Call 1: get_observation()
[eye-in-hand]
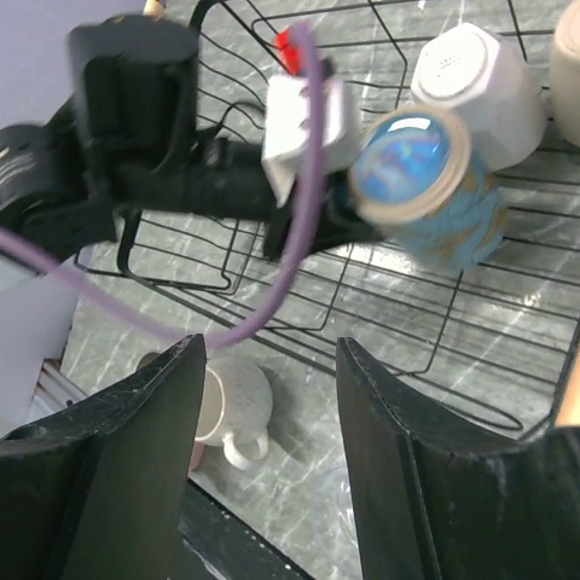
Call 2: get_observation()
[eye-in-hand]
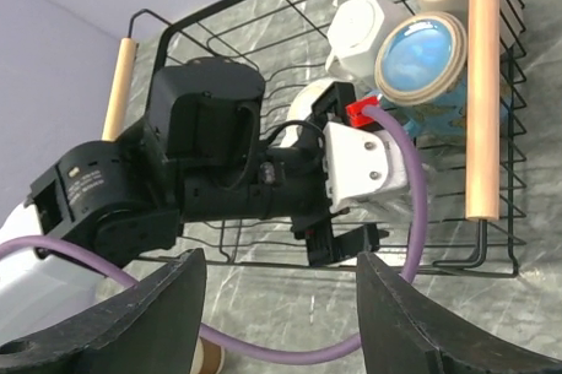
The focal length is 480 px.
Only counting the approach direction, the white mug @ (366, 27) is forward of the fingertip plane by 32cm.
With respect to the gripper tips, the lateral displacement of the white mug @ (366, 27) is 7cm right.
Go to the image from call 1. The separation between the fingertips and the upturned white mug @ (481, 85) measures 27cm.
